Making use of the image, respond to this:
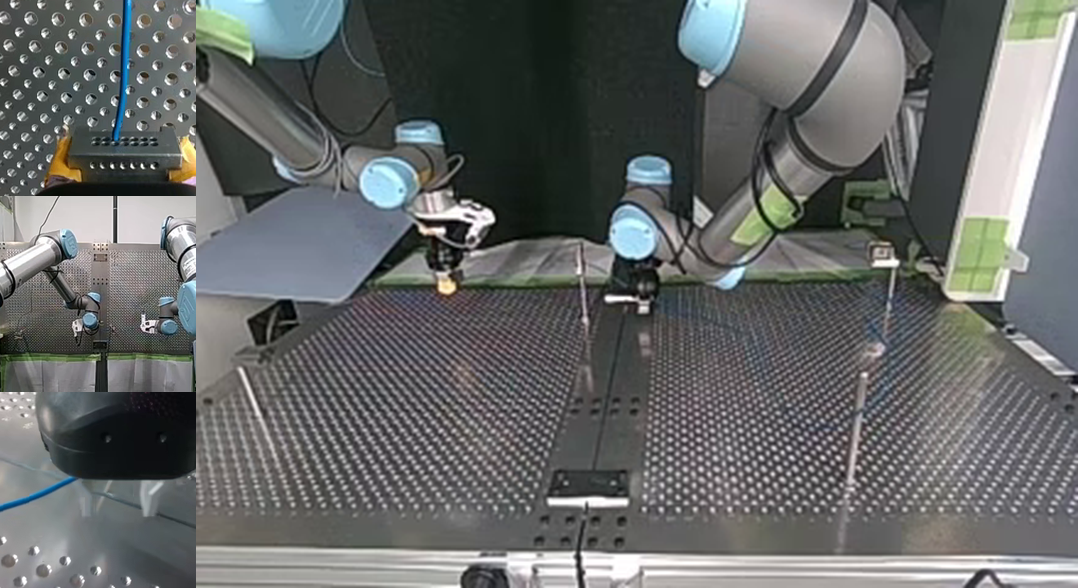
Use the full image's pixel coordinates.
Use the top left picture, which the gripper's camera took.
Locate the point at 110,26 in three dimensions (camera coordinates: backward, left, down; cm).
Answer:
(-21.9, -0.9, -4.9)

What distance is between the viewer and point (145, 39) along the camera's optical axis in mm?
217

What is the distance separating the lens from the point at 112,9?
8.42 inches

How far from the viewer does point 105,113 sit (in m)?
0.252

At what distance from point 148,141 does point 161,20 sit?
113 millimetres

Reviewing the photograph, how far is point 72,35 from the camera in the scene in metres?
0.230

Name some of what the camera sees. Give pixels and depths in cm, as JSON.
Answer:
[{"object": "connector", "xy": [125, 148], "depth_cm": 11.8}]

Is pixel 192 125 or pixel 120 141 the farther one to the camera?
pixel 192 125

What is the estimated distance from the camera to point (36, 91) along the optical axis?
0.839 ft

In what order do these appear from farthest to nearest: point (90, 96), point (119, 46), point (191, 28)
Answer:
1. point (90, 96)
2. point (119, 46)
3. point (191, 28)

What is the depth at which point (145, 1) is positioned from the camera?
8.11 inches

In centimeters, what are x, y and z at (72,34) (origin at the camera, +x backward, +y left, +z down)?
(-23.0, 1.8, -4.5)

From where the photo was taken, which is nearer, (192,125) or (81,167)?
(81,167)

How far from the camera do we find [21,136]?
279 mm

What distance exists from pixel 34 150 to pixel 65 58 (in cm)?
9.3

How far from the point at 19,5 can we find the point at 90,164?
152 mm

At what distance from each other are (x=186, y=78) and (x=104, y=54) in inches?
2.41

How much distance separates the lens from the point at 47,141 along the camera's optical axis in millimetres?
276
